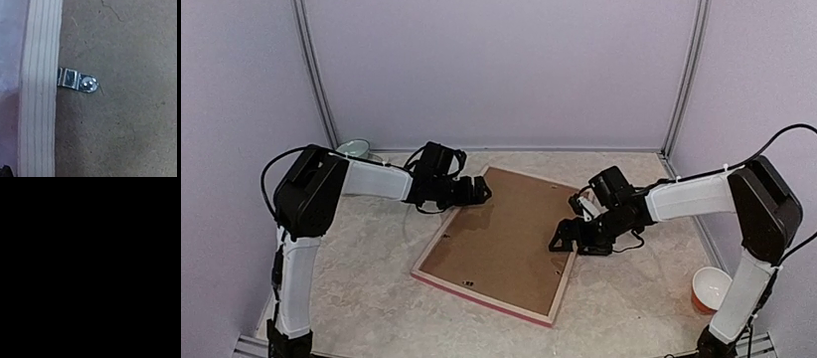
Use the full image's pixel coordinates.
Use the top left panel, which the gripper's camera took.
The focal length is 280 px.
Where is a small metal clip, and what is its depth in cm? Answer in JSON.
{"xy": [77, 82], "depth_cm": 12.4}
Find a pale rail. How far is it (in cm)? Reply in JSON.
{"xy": [39, 95], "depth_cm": 11.1}
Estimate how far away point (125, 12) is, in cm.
14.5
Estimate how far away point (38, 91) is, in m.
0.112
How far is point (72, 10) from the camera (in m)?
0.134
